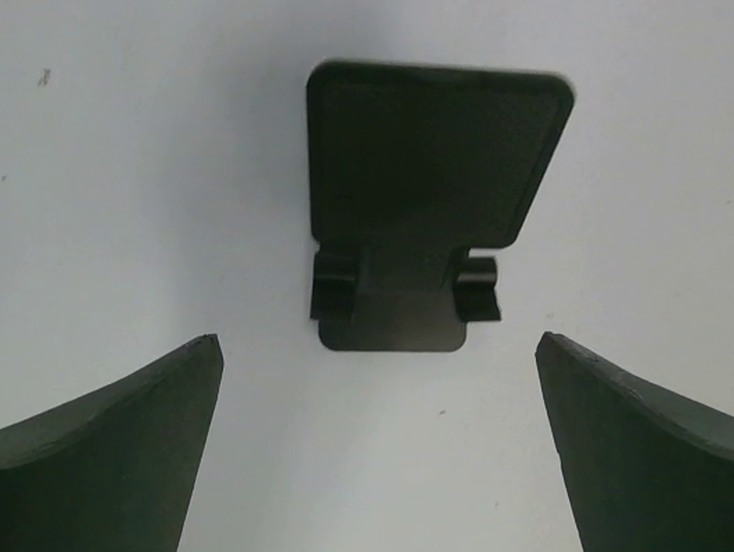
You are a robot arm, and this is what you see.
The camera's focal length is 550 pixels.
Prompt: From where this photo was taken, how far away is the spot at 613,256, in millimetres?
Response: ~265 millimetres

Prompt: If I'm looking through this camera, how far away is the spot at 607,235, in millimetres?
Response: ~264 millimetres

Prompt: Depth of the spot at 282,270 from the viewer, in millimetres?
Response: ~259 millimetres

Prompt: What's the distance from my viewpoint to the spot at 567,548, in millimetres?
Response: ~278 millimetres

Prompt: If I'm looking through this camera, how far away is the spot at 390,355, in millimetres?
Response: ~265 millimetres

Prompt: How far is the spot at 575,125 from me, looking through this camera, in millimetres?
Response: ~259 millimetres

